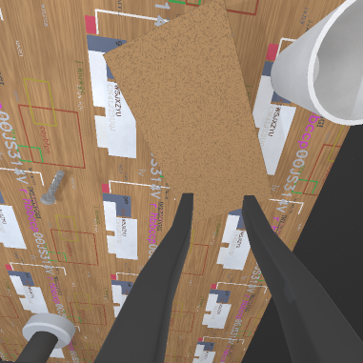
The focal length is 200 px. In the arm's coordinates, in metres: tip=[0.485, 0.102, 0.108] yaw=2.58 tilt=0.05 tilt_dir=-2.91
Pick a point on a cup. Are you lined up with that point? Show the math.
Cup: pixel (360, 59)
Spot straight below the gripper: (209, 156)
Gap right in the picture ≈ 0.108 m
Gap up in the picture ≈ 0.084 m
Picture right, in the arm's axes = (cos(yaw), sin(yaw)) = (cos(2.58), sin(2.58)) = (-0.846, 0.533)
Picture up, in the arm's axes = (-sin(yaw), cos(yaw)) = (-0.533, -0.846)
Move = gap right × picture right + gap up × picture up = 0.108 × (-0.846, 0.533) + 0.084 × (-0.533, -0.846) = (-0.136, -0.013) m
Target = tip + move = (0.485, 0.102) + (-0.136, -0.013) = (0.349, 0.089) m
Distance to move = √((-0.136)² + (-0.013)²) = 0.137 m
Lined up (within 0.02 m)? 0.137 ≥ 0.02, so no
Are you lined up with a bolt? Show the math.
Bolt: pixel (51, 194)
Spot straight below the gripper: (209, 156)
Gap right in the picture ≈ -0.197 m
Gap up in the picture ≈ -0.061 m
Picture right, in the arm's axes = (cos(yaw), sin(yaw)) = (cos(2.58), sin(2.58)) = (-0.846, 0.533)
Picture up, in the arm's axes = (-sin(yaw), cos(yaw)) = (-0.533, -0.846)
Move = gap right × picture right + gap up × picture up = -0.197 × (-0.846, 0.533) + (-0.061) × (-0.533, -0.846) = (0.199, -0.053) m
Target = tip + move = (0.485, 0.102) + (0.199, -0.053) = (0.684, 0.049) m
Distance to move = √(0.199² + (-0.053)²) = 0.206 m
Lined up (within 0.02 m)? 0.206 ≥ 0.02, so no
